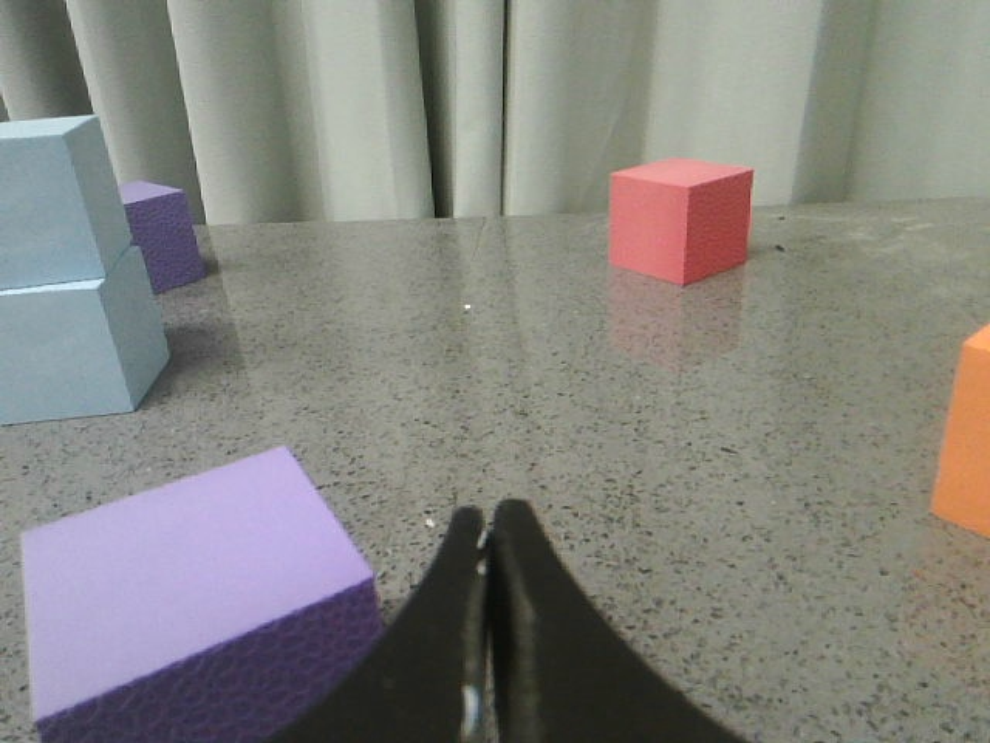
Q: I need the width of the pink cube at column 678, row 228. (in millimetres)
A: roughly 84 millimetres
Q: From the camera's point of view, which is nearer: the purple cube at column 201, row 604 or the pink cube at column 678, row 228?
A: the purple cube
